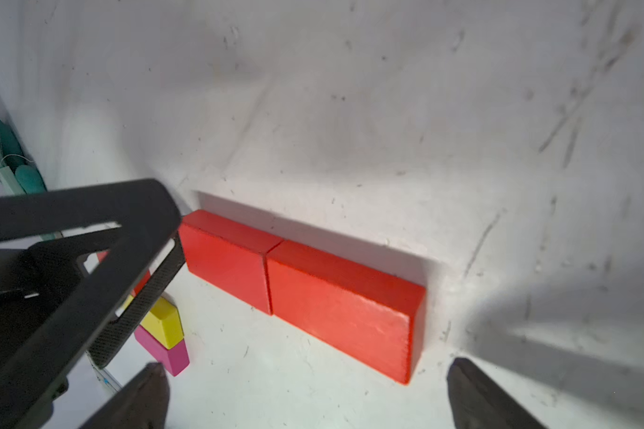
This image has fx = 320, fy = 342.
<question>How far does the magenta block at [174, 357] lie from the point of view of this shot (centimeters)? Tell me briefly.</question>
<answer>Roughly 25.0 cm.</answer>
<question>If the gripper moves 20 cm in the direction it points, is it still short of the yellow spine block at [161, 322], or not? Reply YES or NO.</question>
<answer>NO.</answer>
<question>If the jaws kept going straight ahead, would they pass within 0.87 cm of the red block at [359, 308]? Reply YES or NO.</question>
<answer>NO.</answer>
<question>Distance the end effector must still advance to draw even with the red block at [359, 308] (centimeters)? Tell me briefly.</question>
<answer>The red block at [359, 308] is 1.5 cm ahead.</answer>
<question>Give me the side offset to the yellow spine block at [161, 322], measured from the fingertips. Answer in centimeters. Tell me briefly.</question>
<answer>Best guess: 10.6 cm left.</answer>
<question>For alignment with the magenta block at [174, 357], what lateral step should the arm take (centimeters)? Tell me briefly.</question>
<answer>Just about 10.5 cm left.</answer>
